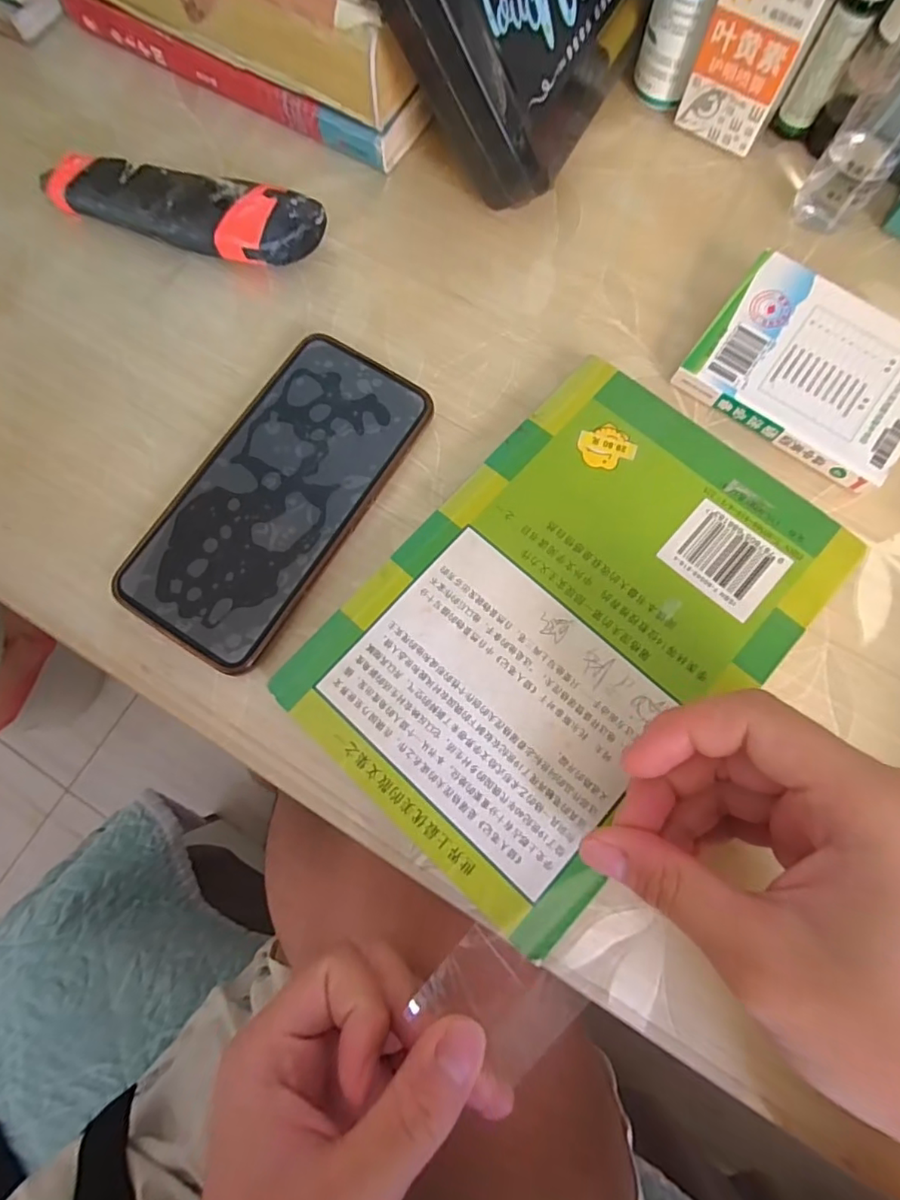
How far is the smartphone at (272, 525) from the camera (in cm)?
24.4
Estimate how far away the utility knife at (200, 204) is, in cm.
27.4
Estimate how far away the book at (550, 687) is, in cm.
22.3
